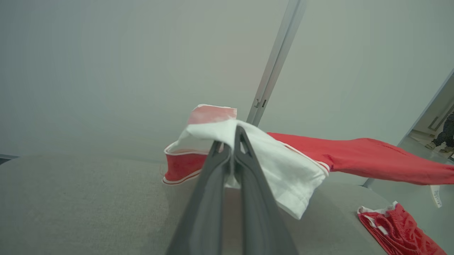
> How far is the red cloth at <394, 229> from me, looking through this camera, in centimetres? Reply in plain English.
Its depth is about 38cm.
